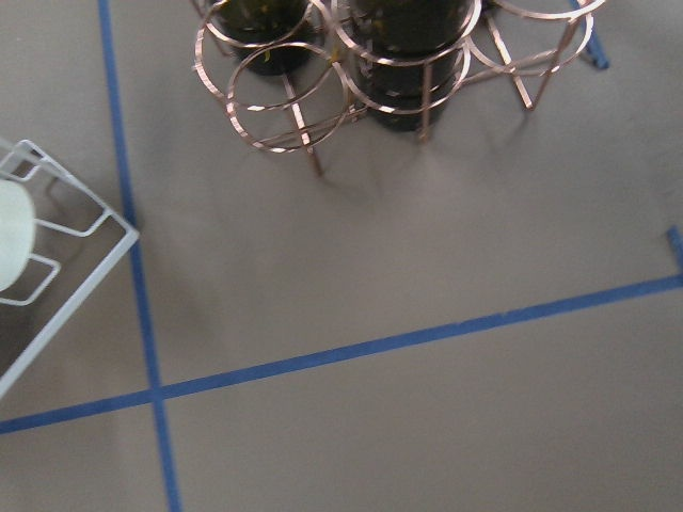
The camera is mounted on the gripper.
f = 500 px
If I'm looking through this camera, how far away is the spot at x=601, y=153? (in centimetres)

37.8

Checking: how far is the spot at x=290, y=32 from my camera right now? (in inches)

14.2

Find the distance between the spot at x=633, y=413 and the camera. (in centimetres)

33.8

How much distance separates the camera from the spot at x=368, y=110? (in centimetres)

40.0

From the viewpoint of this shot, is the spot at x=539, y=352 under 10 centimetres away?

No

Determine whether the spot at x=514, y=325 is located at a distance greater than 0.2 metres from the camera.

Yes

